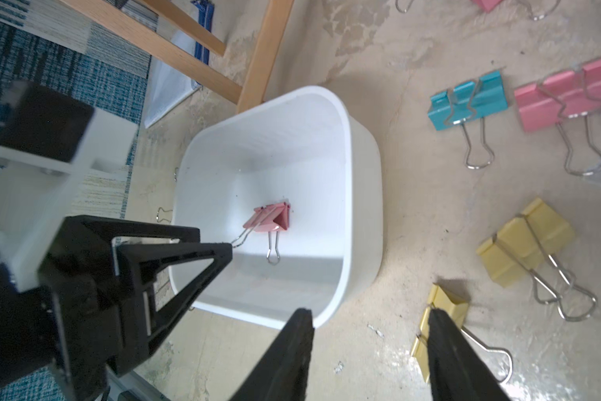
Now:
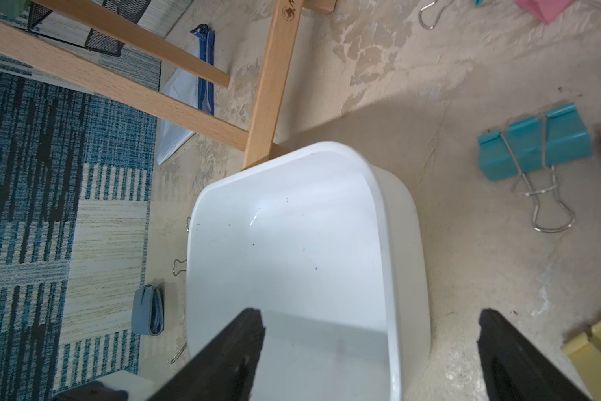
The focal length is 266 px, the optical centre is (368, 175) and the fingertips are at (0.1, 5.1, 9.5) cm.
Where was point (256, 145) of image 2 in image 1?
[248, 98]
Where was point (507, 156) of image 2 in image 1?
[448, 108]
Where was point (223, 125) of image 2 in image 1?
[220, 78]
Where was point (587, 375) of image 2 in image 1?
[490, 268]
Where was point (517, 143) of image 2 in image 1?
[458, 100]
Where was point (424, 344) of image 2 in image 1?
[375, 259]
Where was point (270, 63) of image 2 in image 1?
[267, 27]
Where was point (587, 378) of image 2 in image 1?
[491, 270]
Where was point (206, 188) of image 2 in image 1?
[201, 133]
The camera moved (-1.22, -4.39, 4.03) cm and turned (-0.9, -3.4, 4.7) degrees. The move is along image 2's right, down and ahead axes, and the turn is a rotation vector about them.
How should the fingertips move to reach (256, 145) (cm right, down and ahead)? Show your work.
Same point in image 1: (248, 98)
Lens distortion: small, but non-square pixels can throw off triangulation
Estimated depth ≈ 23.4 cm
Right of the camera = (x - centre x) * depth / focal length = (256 - 368) * 23.4 / 266 = -9.9 cm
Down from the camera = (y - centre y) * depth / focal length = (145 - 175) * 23.4 / 266 = -2.6 cm
Offset = (right, down, depth) - fingertips = (-9.9, -2.6, 23.4) - (0.1, 5.1, 9.5) = (-10.0, -7.7, 13.9) cm
Is that point where the fingertips would close? no
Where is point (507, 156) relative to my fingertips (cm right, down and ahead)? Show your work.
Same point in image 1: (448, 108)
Lens distortion: small
Without the rotation = (448, 108) rotated by (0.9, 3.4, -4.7) degrees = (460, 95)
Disparity in y = 95 - 156 = -61 px
Pixels from centre = 95 - 175 = -80 px
Depth = (focal length * move down - pixels from centre * move ahead) / disparity = (266 * (-4.39) - (-80) * 4.03) / (-61) = (-1167.74 - (-322.4)) / (-61) = -845.34 / (-61) = 13.9 cm
Right of the camera = (x - centre x) * depth / focal length = (507 - 368) * 13.9 / 266 = 7.3 cm
Down from the camera = (y - centre y) * depth / focal length = (156 - 175) * 13.9 / 266 = -1.0 cm
Offset = (right, down, depth) - fingertips = (7.3, -1.0, 13.9) - (0.1, 5.1, 9.5) = (7.2, -6.1, 4.4) cm
Is that point where the fingertips would close? no
